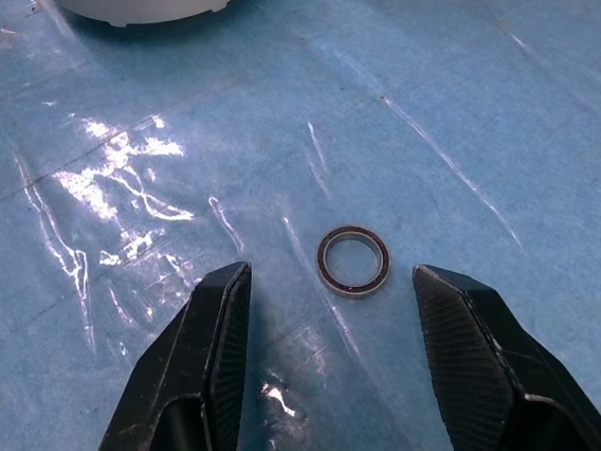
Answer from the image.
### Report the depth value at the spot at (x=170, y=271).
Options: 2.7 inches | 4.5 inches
4.5 inches

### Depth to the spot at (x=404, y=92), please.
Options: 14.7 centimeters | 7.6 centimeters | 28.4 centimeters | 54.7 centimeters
14.7 centimeters

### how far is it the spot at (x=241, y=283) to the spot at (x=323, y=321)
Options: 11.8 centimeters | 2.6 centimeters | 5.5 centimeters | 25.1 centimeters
2.6 centimeters

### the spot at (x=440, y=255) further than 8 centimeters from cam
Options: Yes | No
Yes

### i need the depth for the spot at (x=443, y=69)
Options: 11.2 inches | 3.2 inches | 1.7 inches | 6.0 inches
6.0 inches

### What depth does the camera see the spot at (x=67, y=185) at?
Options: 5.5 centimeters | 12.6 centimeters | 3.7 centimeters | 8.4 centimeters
12.6 centimeters

